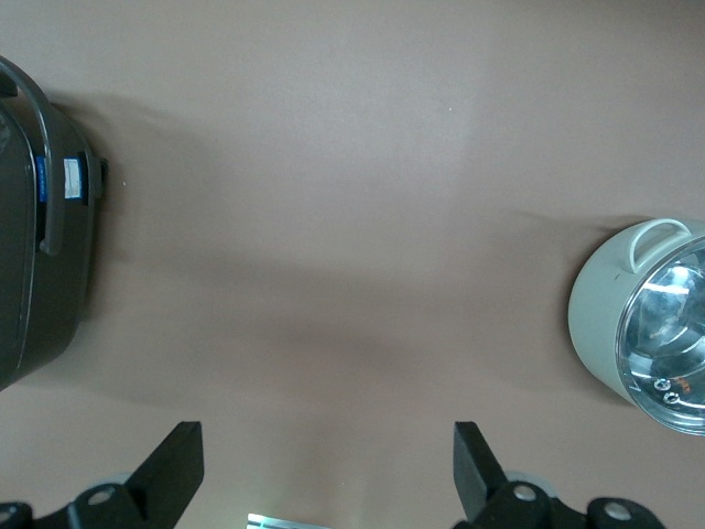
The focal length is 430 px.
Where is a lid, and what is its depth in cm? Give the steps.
Location: (662, 330)
Endpoints: (660, 261), (660, 422)
Size in pixels = 422 − 261 = 161 px
Actual size ≈ 18.4 cm
Distance = focal length × actual size / size in pixels = 430 × 18.4 / 161 = 49.1 cm
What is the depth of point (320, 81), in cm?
54.1
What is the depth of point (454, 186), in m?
0.567
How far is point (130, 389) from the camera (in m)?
0.625
